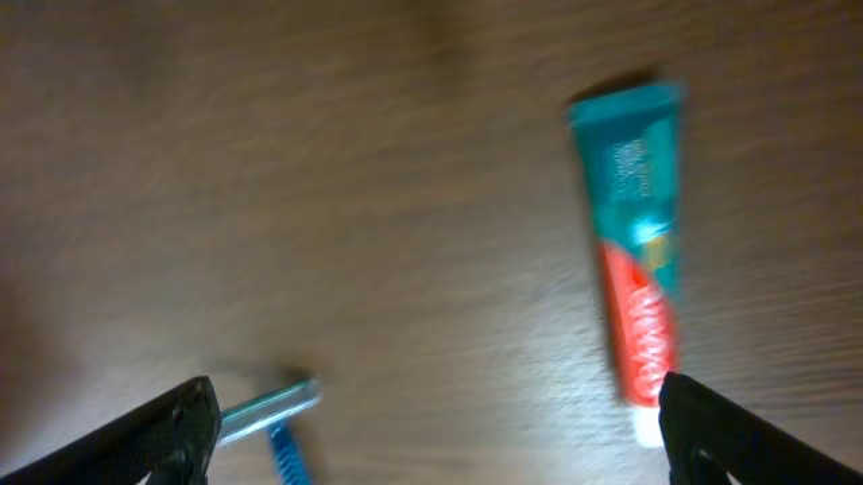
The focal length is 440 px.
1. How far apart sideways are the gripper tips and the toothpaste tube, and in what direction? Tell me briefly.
About 6.8 cm to the right, I think.
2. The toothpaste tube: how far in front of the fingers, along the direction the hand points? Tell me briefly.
Roughly 8.6 cm ahead of the tips.
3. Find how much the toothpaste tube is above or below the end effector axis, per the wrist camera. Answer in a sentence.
The toothpaste tube is 4.5 cm up.
